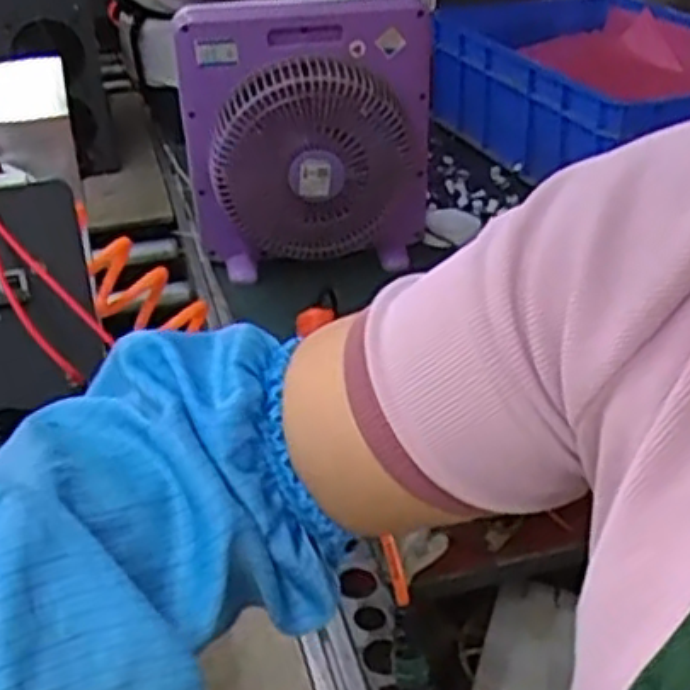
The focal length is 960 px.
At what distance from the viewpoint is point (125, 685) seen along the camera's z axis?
0.266 meters

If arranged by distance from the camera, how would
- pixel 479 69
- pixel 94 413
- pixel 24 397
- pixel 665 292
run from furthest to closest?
pixel 479 69 → pixel 24 397 → pixel 94 413 → pixel 665 292

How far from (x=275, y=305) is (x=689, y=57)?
0.905 metres

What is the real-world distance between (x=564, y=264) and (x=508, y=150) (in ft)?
4.347

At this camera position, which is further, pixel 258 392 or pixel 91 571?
pixel 258 392

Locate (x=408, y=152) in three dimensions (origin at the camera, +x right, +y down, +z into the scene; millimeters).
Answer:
(81, -246, 1220)

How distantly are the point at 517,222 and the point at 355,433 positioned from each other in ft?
0.293

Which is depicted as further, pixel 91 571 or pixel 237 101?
pixel 237 101

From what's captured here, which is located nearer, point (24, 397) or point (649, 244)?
point (649, 244)

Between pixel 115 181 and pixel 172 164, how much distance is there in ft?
0.346

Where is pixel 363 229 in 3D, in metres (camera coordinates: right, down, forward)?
(0.025, -0.152, 1.253)

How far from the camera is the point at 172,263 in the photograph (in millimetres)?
1428

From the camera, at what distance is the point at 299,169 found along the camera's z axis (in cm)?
117.3

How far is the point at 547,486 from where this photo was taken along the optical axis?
0.312m

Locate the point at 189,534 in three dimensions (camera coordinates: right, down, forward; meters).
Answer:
(-0.052, 0.063, 0.323)

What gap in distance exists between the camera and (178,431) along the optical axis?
320 millimetres

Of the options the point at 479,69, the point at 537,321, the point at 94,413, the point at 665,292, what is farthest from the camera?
the point at 479,69

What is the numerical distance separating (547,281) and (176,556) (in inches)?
5.95

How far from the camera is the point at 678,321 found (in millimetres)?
245

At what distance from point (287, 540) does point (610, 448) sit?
0.127 metres

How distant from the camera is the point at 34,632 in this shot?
255 mm

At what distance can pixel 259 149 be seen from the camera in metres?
1.155

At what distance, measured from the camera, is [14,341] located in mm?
624
